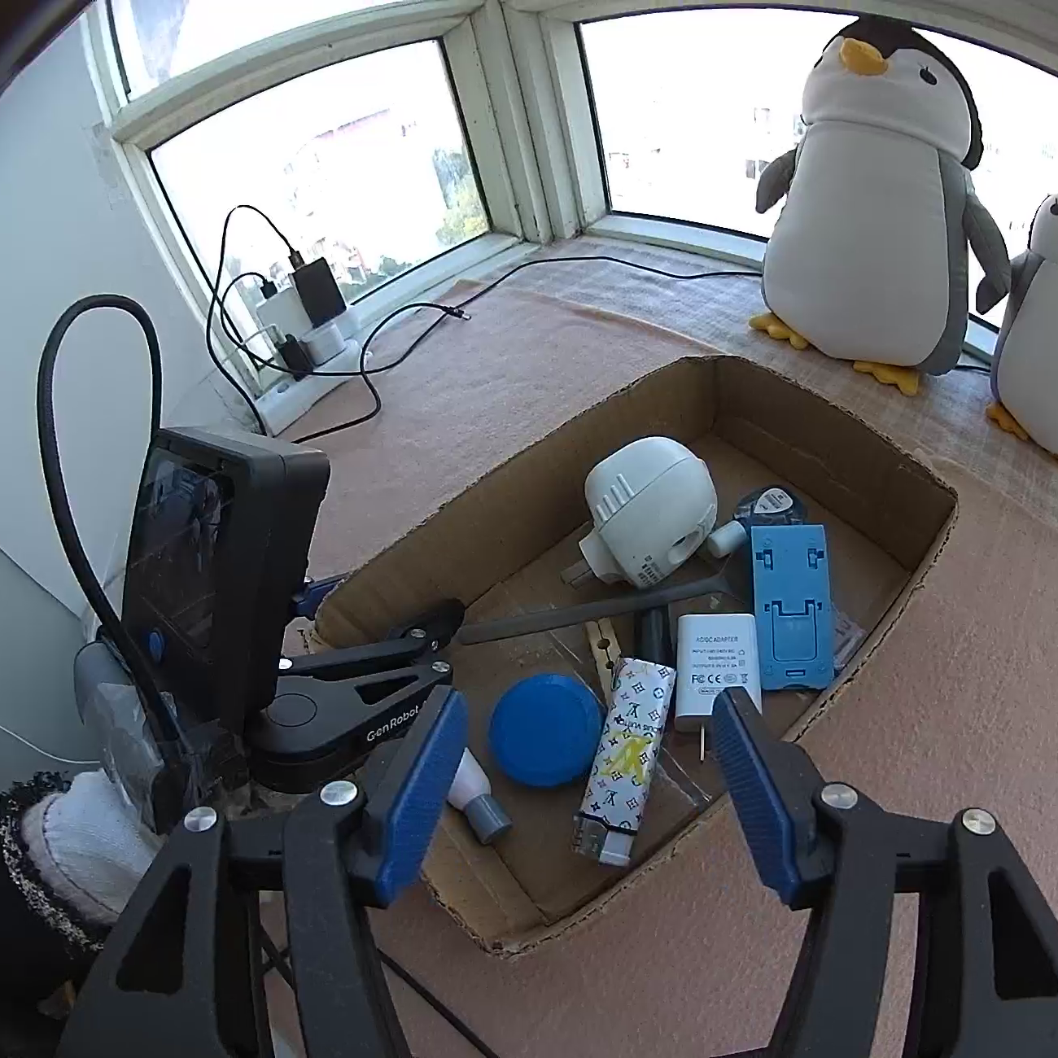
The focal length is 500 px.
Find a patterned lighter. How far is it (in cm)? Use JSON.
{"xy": [609, 813], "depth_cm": 17.2}
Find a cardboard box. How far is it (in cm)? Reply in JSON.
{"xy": [496, 545], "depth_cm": 25.2}
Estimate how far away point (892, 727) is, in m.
0.19
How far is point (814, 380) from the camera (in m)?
0.33
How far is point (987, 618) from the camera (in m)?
0.21
